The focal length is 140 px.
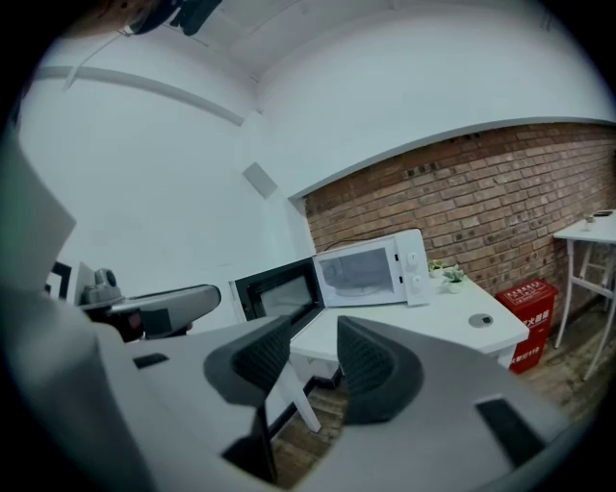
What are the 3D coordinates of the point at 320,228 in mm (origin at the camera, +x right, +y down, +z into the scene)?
(60, -114, 1009)

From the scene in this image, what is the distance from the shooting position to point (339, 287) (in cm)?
72.3

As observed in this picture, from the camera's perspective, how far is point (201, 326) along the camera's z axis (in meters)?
0.49

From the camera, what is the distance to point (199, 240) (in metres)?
0.59

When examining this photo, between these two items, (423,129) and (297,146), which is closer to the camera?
(423,129)

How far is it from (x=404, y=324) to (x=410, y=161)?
2.702 feet

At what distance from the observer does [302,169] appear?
0.85 metres

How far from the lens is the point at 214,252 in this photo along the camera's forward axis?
2.064 ft

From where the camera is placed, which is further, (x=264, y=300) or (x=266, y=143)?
(x=266, y=143)

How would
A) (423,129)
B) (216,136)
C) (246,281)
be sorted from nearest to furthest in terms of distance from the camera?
(246,281), (423,129), (216,136)

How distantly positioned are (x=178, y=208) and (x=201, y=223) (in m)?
0.14

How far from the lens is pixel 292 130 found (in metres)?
0.85

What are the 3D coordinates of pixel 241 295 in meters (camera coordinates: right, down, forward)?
(-0.178, 0.129, 0.335)

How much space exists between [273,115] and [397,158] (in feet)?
3.25

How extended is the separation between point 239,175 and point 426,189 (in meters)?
1.13

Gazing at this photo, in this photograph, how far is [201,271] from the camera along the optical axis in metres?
0.56

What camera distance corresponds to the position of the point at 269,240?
91.3cm

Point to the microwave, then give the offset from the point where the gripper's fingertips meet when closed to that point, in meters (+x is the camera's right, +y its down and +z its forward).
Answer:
(371, 271), offset (0.339, 0.098, 0.664)
